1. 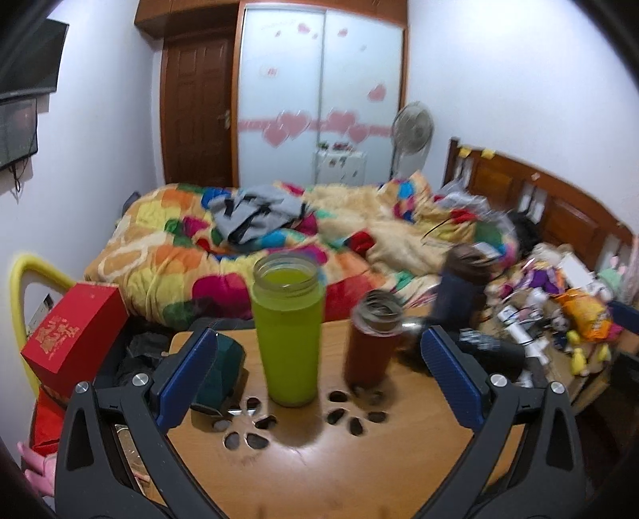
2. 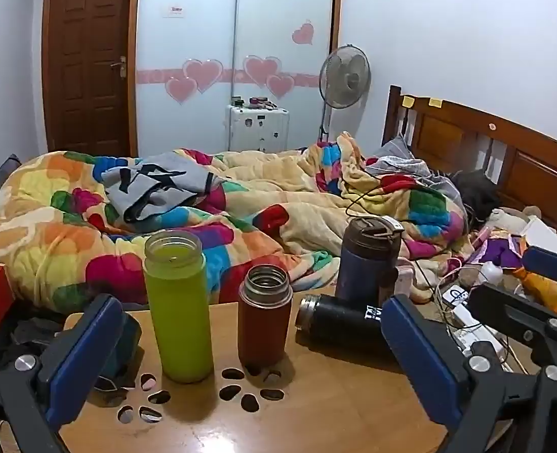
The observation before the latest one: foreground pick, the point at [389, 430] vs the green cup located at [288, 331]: green cup located at [288, 331]
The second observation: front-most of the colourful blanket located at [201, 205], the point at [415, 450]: point at [415, 450]
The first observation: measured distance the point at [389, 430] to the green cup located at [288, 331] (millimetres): 183
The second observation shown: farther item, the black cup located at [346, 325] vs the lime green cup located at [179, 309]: black cup
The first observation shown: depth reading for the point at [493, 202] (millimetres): 1209
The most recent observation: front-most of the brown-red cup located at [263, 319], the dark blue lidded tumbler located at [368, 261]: brown-red cup
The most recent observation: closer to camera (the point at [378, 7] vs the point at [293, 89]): point at [378, 7]
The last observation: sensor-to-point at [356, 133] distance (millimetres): 2177
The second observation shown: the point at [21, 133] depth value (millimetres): 1786
